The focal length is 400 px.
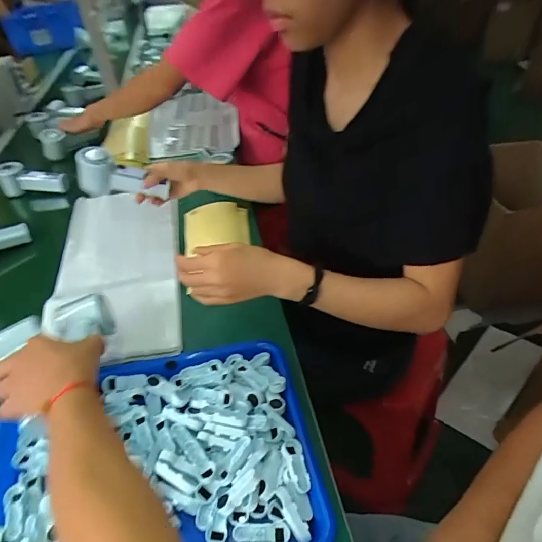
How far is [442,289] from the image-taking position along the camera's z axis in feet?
1.642

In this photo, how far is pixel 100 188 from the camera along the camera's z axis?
2.236ft

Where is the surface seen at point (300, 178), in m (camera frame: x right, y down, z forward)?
(0.053, -0.170, 0.779)

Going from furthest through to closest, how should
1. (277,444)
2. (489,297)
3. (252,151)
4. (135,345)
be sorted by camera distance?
(489,297) → (252,151) → (135,345) → (277,444)

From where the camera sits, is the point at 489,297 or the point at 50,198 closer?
the point at 50,198

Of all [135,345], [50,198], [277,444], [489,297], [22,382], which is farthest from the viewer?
[489,297]

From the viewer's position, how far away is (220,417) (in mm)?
409

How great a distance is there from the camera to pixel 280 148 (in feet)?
3.449

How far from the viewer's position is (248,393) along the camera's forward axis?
0.443 m

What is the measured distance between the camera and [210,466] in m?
0.373

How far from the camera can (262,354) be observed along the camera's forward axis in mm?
497

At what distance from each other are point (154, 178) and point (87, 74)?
0.958m

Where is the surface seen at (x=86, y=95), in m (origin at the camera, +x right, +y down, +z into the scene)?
(-0.539, -0.505, 1.197)

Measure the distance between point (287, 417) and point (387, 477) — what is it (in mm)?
706

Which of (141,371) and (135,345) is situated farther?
(135,345)

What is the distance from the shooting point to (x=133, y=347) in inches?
27.01

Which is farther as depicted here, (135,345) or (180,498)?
(135,345)

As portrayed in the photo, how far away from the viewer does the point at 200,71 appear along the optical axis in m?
1.054

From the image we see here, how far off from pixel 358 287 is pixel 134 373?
11.43 inches

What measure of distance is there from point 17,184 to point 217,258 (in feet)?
2.102

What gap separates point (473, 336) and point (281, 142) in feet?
3.375

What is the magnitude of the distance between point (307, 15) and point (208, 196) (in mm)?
358

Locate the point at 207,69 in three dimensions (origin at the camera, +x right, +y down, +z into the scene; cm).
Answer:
(-16.2, -49.6, 105.3)
